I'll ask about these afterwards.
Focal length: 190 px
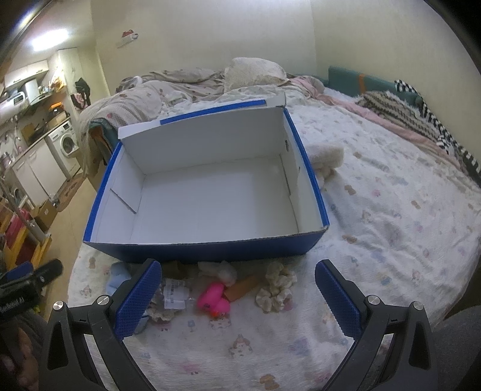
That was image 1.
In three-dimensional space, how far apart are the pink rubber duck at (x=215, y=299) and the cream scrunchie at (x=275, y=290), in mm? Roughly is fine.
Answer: 81mm.
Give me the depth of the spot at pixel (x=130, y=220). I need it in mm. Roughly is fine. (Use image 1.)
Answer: 339mm.
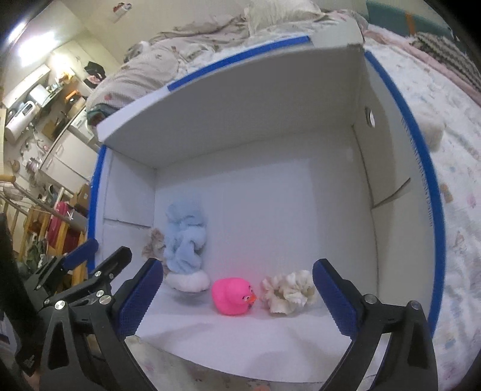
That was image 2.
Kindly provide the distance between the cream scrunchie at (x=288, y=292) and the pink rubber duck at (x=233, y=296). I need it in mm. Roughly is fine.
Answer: 55mm.
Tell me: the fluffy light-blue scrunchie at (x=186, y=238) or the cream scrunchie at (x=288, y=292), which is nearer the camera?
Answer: The cream scrunchie.
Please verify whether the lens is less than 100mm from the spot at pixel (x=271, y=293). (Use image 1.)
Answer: No.
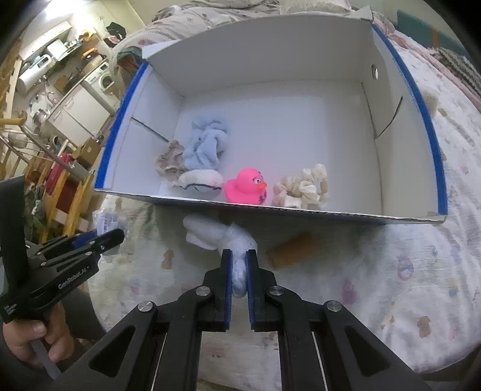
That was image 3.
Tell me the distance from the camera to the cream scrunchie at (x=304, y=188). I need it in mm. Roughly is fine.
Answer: 179mm.
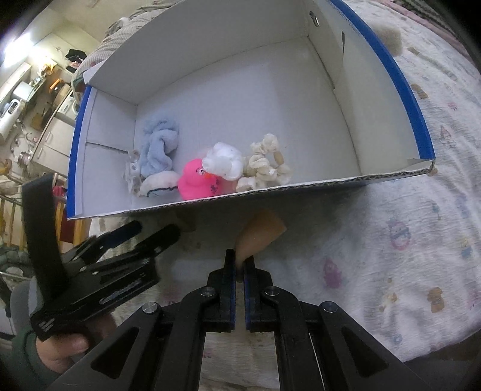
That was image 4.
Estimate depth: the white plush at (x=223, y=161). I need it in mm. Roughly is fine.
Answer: 163mm.
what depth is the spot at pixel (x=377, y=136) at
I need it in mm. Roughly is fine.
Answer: 93mm.
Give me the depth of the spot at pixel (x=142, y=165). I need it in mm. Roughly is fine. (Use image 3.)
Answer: 246mm.
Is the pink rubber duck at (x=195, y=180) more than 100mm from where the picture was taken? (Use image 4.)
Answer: Yes.
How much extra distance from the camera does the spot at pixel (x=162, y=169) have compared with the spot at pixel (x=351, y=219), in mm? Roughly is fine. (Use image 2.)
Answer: 130mm.
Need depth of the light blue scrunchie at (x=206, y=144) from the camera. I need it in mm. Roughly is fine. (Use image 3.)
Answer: 217mm.
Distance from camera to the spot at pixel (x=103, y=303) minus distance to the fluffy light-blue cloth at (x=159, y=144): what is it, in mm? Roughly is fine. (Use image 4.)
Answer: -111mm.
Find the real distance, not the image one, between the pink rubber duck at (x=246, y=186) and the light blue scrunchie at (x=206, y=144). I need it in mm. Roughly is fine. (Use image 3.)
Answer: 79mm.
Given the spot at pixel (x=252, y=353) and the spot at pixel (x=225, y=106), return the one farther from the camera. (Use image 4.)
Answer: The spot at pixel (x=225, y=106).
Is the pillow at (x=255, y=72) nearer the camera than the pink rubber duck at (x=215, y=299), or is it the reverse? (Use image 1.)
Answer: The pink rubber duck.
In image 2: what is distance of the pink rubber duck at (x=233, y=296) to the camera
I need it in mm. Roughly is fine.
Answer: 170mm.
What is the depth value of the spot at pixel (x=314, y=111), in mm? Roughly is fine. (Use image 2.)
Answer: 174mm.
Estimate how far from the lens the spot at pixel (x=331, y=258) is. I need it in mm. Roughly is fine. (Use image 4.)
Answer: 143mm.
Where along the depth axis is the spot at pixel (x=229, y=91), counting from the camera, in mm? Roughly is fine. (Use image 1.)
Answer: 977mm.
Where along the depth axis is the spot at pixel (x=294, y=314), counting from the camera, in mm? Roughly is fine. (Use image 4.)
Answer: 62mm.
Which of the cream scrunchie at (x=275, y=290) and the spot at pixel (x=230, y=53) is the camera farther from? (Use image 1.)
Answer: The spot at pixel (x=230, y=53).
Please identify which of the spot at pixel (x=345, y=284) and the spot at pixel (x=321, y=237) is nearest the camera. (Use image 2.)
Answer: The spot at pixel (x=345, y=284).
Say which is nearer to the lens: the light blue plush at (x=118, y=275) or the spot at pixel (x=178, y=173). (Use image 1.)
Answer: The light blue plush at (x=118, y=275).
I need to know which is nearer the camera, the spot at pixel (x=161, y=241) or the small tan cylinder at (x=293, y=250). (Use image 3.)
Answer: The small tan cylinder at (x=293, y=250).
